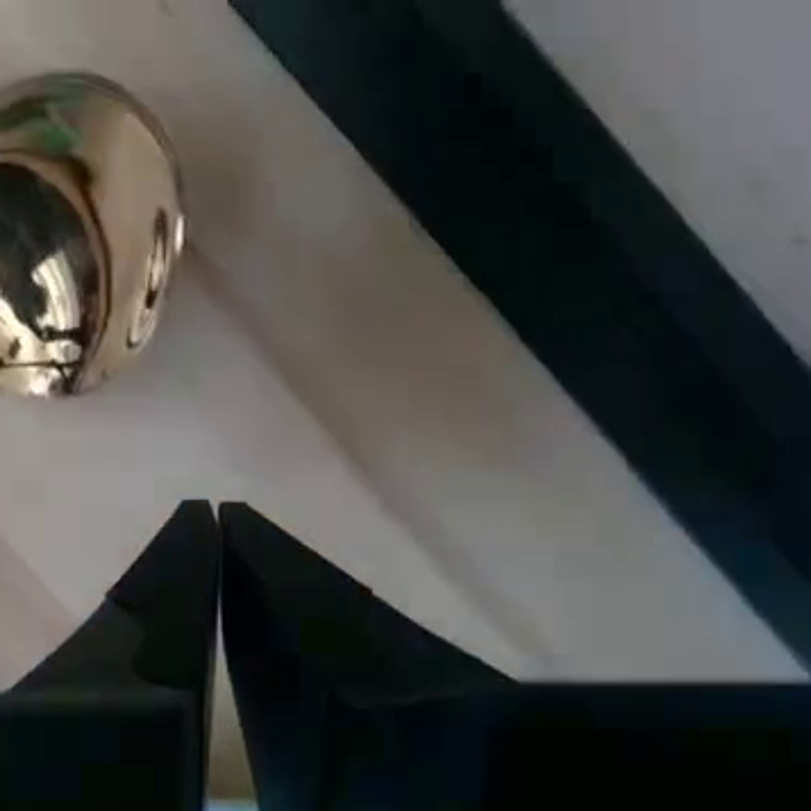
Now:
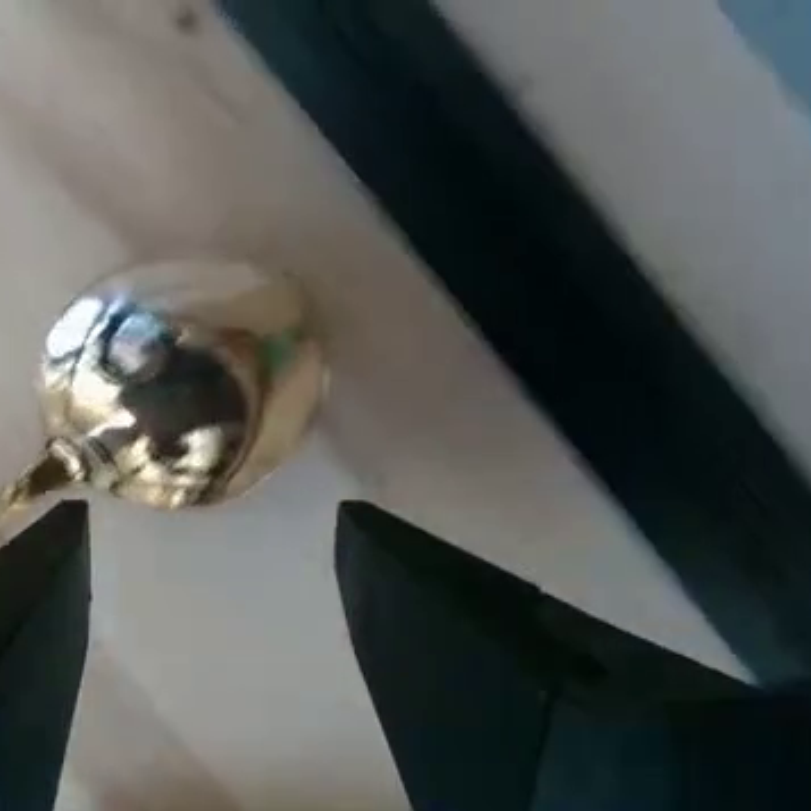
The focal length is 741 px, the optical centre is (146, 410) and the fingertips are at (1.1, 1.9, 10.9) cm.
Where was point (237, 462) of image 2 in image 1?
[102, 313]
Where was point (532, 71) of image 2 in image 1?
out of view
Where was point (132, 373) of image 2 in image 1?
out of view
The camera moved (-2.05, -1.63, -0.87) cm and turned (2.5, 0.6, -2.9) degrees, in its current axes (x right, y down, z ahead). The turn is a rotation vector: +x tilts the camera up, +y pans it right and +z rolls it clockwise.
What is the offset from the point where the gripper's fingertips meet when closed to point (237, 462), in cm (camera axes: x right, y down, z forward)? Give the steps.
Match in image 1: (102, 313)
Lens distortion: small
Corrected for the turn = (102, 313) rotated by (-2.5, -0.6, 2.9) degrees = (99, 343)
Disparity in x = 99 − 237 = -138 px
Pixels from centre = 99 − 146 = -47 px
Depth = (focal length × move right − pixels from centre × move ahead) / disparity = (741 × (-2.05) − (-47) × (-0.87)) / (-138) = (-1519.05 − 40.89) / (-138) = -1559.94 / (-138) = 11.3 cm
Right of the camera = (x − centre x) × depth / focal length = (237 − 146) × 11.3 / 741 = 1.4 cm
Down from the camera = (y − centre y) × depth / focal length = (462 − 410) × 11.3 / 741 = 0.8 cm
Offset = (right, down, depth) − fingertips = (1.4, 0.8, 11.3) − (1.1, 1.9, 10.9) = (0.3, -1.1, 0.4) cm
Between the fingers? maybe
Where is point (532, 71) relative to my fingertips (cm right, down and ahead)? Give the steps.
Match in image 1: out of view, so can't triangulate
Depth ≈ 10.1 cm
Right of the camera = (x − centre x) × depth / focal length = (532 − 146) × 10.1 / 741 = 5.3 cm
Down from the camera = (y − centre y) × depth / focal length = (71 − 410) × 10.1 / 741 = -4.6 cm
Offset = (right, down, depth) − fingertips = (5.3, -4.6, 10.1) − (1.1, 1.9, 10.9) = (4.2, -6.5, -0.8) cm
Between the fingers? no
